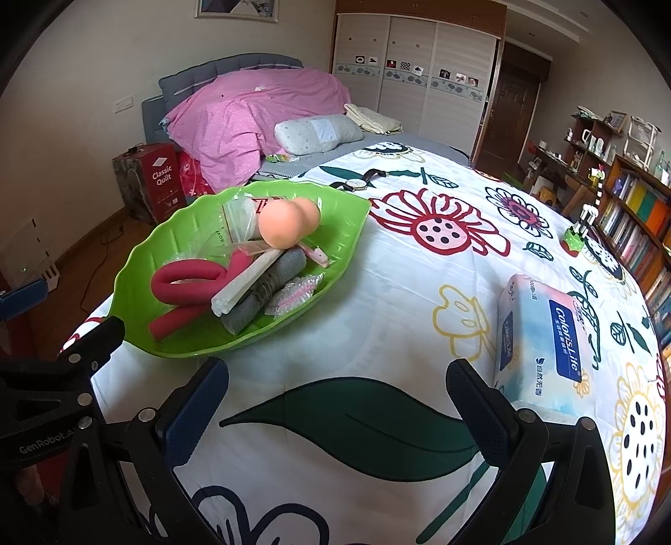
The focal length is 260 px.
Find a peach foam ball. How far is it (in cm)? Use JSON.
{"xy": [281, 226], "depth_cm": 18.2}
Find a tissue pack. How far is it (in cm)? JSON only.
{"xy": [545, 339], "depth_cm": 13.6}
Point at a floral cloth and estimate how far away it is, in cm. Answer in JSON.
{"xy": [398, 293], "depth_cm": 22.4}
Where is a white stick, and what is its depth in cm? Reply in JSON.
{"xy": [247, 281], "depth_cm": 15.4}
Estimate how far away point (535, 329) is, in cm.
14.4
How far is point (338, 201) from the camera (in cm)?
25.0
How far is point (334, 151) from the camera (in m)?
1.438
